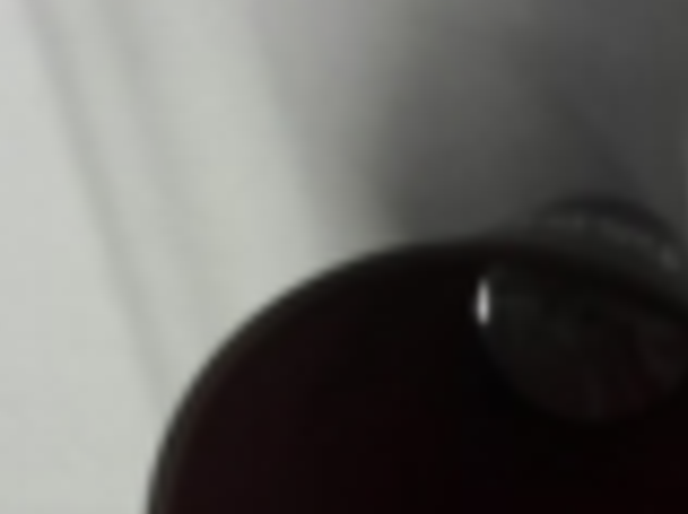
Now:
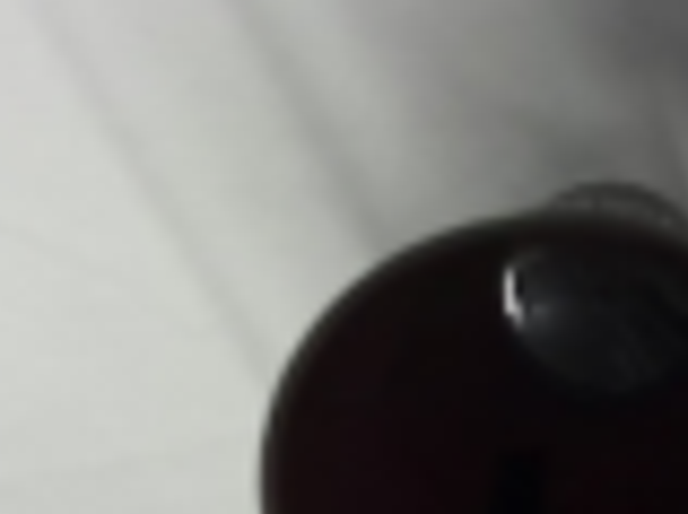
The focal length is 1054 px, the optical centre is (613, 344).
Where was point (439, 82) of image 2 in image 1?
[324, 234]
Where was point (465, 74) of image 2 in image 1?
[353, 234]
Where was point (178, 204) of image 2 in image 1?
[13, 265]
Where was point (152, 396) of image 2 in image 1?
out of view
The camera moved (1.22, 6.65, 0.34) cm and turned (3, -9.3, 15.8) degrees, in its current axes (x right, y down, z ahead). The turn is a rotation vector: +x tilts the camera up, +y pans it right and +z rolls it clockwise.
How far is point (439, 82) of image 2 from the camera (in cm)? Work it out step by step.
Same point in image 1: (324, 234)
Lens distortion: small
Without the rotation = (324, 234) rotated by (-3, 9.3, -15.8) degrees = (489, 349)
Disparity in y = 349 - 82 = 267 px
Pixels from centre = 349 - 344 = 5 px
Depth = (focal length * move down - pixels from centre * move ahead) / disparity = (1054 * 6.65 - 5 * 0.34) / 267 = (7009.1 - 1.7) / 267 = 7007.4 / 267 = 26.2 cm
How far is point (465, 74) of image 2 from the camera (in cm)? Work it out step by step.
Same point in image 1: (353, 234)
Lens distortion: small
Without the rotation = (353, 234) rotated by (-3, 9.3, -15.8) degrees = (516, 341)
Disparity in y = 341 - 74 = 267 px
Pixels from centre = 341 - 344 = -3 px
Depth = (focal length * move down - pixels from centre * move ahead) / disparity = (1054 * 6.65 - (-3) * 0.34) / 267 = (7009.1 - (-1.02)) / 267 = 7010.12 / 267 = 26.3 cm
